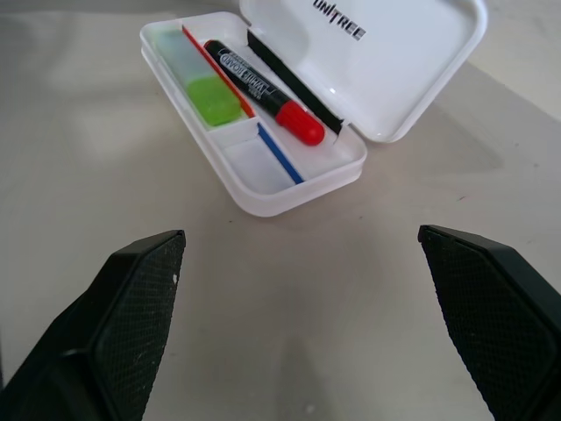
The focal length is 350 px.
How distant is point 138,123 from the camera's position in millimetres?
221

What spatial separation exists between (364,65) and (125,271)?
0.19 m

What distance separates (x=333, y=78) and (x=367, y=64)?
0.03 metres

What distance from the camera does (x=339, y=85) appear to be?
0.725ft

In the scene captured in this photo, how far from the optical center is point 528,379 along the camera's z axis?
6.0 centimetres

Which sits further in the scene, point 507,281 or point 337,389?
point 337,389

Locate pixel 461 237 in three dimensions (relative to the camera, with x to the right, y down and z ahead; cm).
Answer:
(4.6, 0.7, 8.5)

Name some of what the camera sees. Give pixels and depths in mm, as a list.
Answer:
- light-green marker (197,74): 228 mm

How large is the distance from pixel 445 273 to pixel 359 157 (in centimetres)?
12.8

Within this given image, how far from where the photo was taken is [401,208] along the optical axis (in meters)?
0.20

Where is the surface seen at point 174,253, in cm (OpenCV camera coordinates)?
(-2.8, 1.2, 9.5)

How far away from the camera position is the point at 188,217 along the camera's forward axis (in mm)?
182

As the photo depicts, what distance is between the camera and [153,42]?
10.00 inches

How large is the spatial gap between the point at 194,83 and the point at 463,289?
0.655ft

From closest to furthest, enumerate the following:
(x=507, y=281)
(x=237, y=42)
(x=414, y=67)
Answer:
(x=507, y=281), (x=414, y=67), (x=237, y=42)

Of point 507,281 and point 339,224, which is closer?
point 507,281

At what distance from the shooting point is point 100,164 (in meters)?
0.20

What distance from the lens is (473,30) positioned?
16.0 cm
